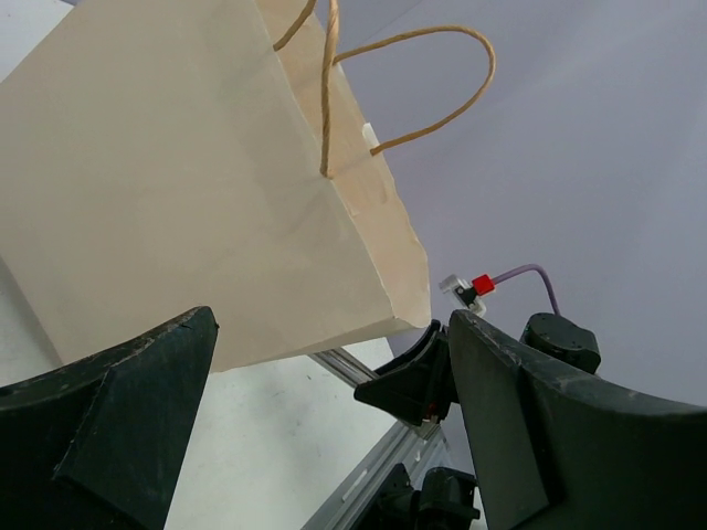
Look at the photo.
The spot at pixel x=429, y=155 appears at a camera distance of eighty-four centimetres.
The direct distance between the spot at pixel x=266, y=172 and the spot at pixel x=440, y=218 works out to sixty-four centimetres.
Comparing the spot at pixel x=120, y=152 with the spot at pixel x=440, y=218, the object at greater depth is the spot at pixel x=440, y=218.
From the spot at pixel x=526, y=432 to the spot at pixel x=429, y=155 it is eighty-one centimetres.
Along the camera's viewing axis, the spot at pixel x=434, y=366 is forty-five centimetres out.
Looking through the camera, the spot at pixel x=266, y=172 is about twenty-six centimetres away.
In camera coordinates, the spot at pixel x=56, y=403 has a depth of seven centimetres.
The camera sees the spot at pixel x=526, y=432 at a depth of eight centimetres.
